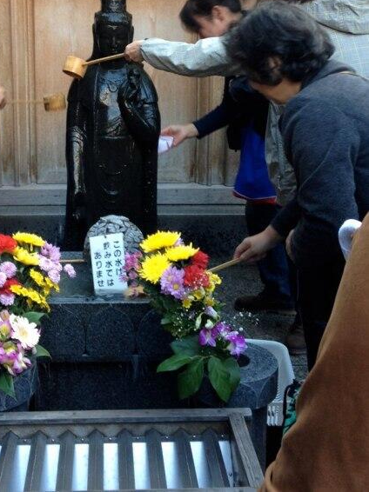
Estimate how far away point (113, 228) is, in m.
3.760
